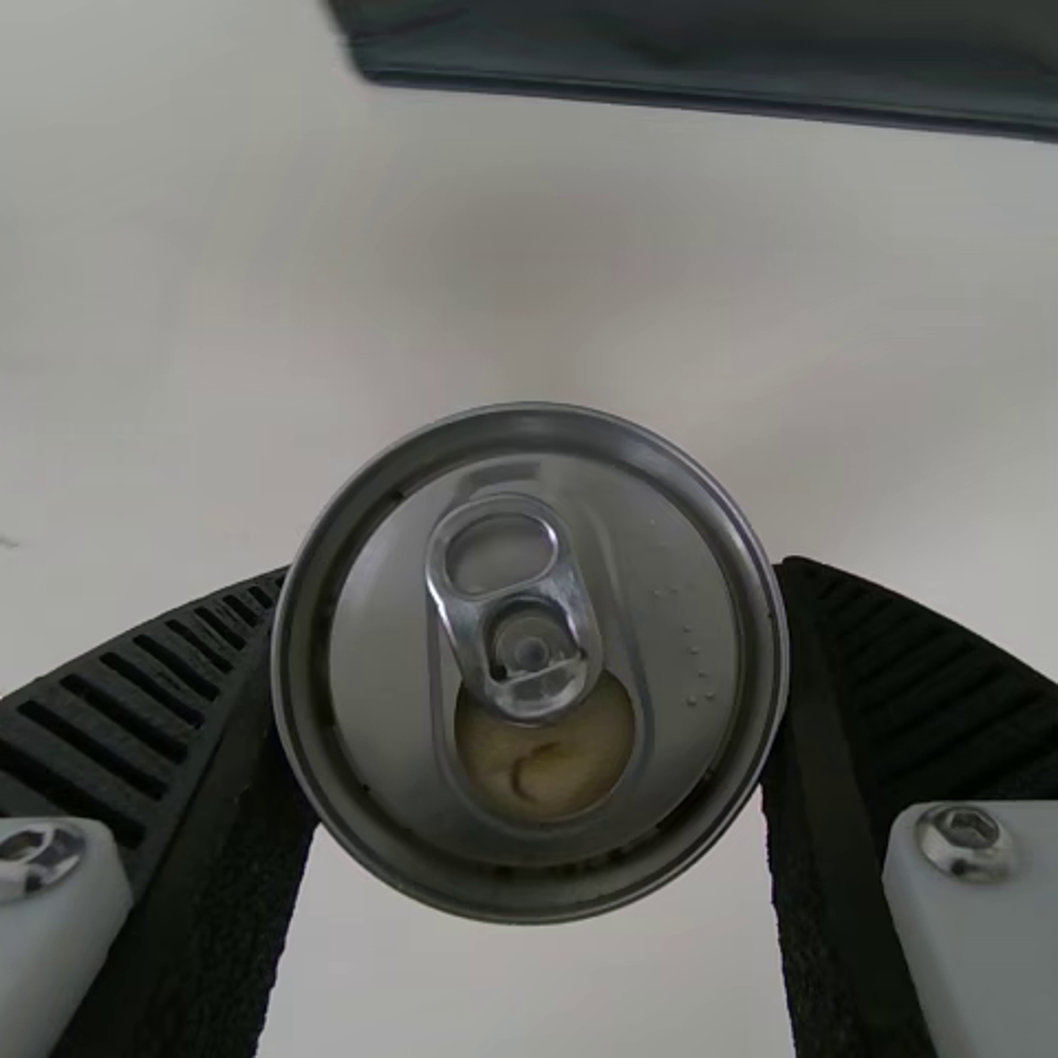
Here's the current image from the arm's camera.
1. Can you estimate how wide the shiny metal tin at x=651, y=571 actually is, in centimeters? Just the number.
5.4
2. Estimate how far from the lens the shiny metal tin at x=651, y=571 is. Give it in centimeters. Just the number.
9.5
